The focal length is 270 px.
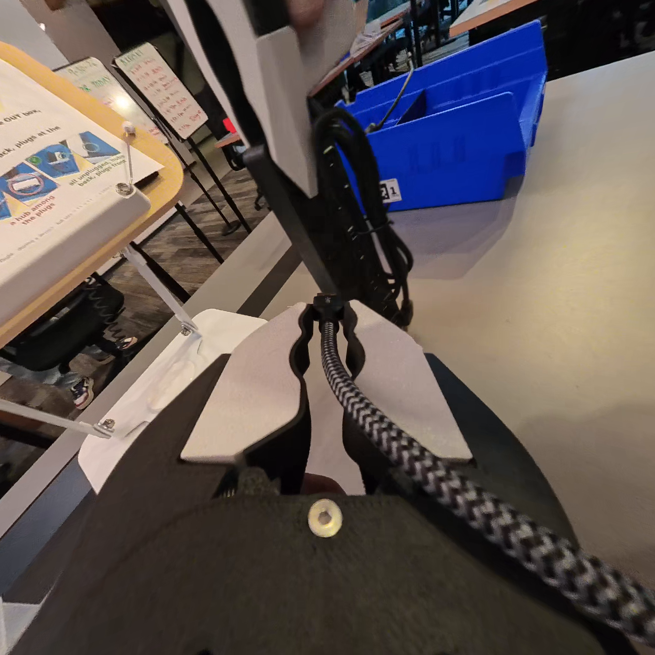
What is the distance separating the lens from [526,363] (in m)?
0.189

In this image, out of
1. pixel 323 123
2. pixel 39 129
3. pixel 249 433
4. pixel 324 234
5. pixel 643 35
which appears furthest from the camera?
pixel 643 35

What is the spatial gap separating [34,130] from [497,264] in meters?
0.402

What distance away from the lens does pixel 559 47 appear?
44.86 inches

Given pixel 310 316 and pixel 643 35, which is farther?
pixel 643 35

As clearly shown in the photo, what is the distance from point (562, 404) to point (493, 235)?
179 millimetres

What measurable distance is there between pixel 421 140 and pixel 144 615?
362mm

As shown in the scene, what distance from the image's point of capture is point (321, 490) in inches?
7.31

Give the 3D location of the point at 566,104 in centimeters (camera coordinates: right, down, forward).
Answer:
(32.7, -30.5, 37.6)

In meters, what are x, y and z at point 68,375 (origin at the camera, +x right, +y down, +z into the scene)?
(-1.802, 0.331, 1.909)

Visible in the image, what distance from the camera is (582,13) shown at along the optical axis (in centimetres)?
120.7

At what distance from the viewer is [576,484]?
14.3 centimetres

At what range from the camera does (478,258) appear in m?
0.266

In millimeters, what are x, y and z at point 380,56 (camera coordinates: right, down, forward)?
(525, -2705, 2739)

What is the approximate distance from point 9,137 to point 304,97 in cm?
25.9

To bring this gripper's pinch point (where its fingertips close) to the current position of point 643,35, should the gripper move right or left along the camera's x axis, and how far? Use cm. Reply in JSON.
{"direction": "right", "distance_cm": 185.1}

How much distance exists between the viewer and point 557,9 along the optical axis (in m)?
1.031

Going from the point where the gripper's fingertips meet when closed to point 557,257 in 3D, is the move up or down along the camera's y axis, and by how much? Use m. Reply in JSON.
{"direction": "up", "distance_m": 0.049}

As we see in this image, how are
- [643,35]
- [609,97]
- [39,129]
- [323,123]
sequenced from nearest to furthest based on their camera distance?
[323,123]
[39,129]
[609,97]
[643,35]

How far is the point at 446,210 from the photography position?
33.3 cm

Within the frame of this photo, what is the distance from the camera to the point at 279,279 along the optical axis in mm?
384

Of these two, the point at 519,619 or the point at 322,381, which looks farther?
the point at 322,381

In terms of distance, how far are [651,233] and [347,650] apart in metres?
0.326

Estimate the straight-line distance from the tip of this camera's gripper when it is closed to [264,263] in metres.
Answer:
0.319

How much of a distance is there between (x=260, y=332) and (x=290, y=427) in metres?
0.045

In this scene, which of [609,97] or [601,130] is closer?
[601,130]

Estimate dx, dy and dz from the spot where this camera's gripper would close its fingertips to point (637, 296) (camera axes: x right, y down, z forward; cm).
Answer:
(21.2, -1.0, 4.6)
